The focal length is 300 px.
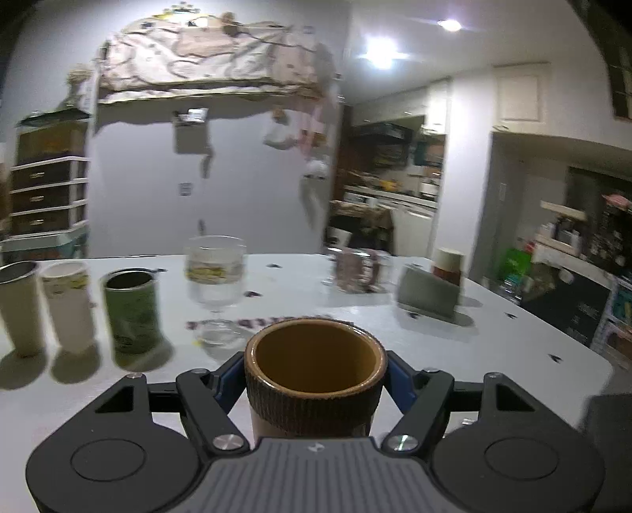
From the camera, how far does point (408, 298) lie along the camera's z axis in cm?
50.8

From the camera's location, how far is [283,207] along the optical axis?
128.2cm

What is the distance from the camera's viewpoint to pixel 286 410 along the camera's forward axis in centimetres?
10.6

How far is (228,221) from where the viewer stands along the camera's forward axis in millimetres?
1219

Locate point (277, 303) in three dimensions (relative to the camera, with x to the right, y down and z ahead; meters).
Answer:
(-0.062, 0.024, 0.471)

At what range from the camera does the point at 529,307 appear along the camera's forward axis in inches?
52.02

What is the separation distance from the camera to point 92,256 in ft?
3.359

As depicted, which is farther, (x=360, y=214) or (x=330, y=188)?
(x=360, y=214)

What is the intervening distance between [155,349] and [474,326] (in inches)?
19.50

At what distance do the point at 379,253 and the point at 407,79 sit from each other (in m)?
2.248

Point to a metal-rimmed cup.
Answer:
(20, 307)

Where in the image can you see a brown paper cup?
(314, 375)

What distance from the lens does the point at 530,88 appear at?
1.064m

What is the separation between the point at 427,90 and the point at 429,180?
836mm

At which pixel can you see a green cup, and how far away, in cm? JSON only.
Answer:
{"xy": [132, 311], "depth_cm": 27.6}

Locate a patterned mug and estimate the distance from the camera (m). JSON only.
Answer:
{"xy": [355, 272], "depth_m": 0.546}

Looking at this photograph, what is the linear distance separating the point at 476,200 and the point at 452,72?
1.019m

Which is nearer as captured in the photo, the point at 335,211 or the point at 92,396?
the point at 92,396

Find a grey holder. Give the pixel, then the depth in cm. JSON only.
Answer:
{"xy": [429, 296], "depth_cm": 49.0}

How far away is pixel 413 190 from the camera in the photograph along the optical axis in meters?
2.848

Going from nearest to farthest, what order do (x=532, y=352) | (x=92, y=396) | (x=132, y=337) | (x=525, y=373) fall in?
(x=92, y=396) < (x=132, y=337) < (x=525, y=373) < (x=532, y=352)

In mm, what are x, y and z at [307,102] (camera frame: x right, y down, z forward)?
(-34, -816, 1107)

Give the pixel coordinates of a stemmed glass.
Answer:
[215, 284]
